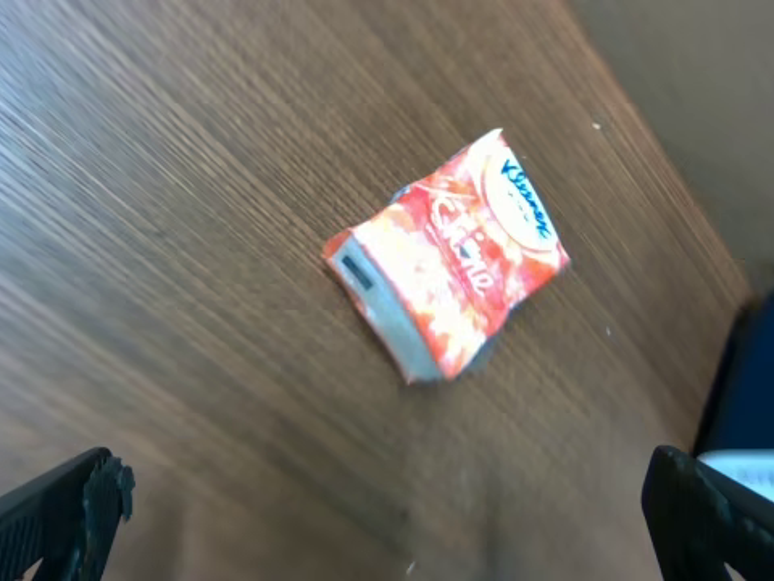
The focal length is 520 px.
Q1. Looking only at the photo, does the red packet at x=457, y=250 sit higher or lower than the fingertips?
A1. In the photo, the red packet at x=457, y=250 appears higher than the fingertips.

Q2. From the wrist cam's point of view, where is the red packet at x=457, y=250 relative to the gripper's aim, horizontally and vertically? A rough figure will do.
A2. Approximately 2 centimeters to the right and 1 centimeter up.

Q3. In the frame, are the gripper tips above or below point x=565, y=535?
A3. The gripper tips appear above point x=565, y=535 in the frame.

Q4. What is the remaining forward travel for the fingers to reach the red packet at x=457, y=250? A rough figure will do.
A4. Still 8 centimeters.

